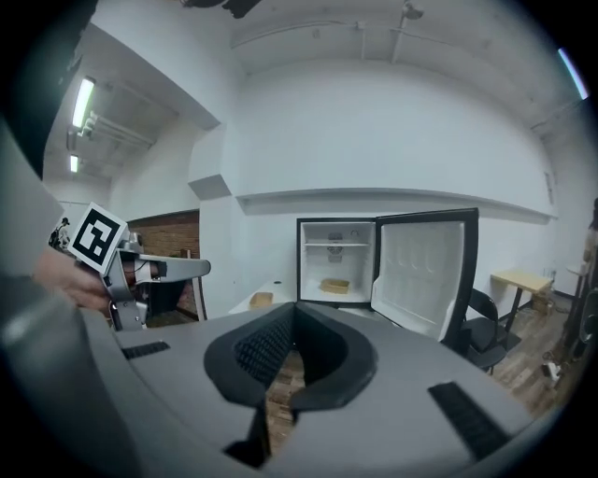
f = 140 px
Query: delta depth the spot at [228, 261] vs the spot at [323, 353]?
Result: It's 104.0 centimeters deeper.
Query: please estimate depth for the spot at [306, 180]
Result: Estimated at 98.9 centimeters.
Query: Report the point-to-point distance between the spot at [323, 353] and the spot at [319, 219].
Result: 66.7 centimeters or so.
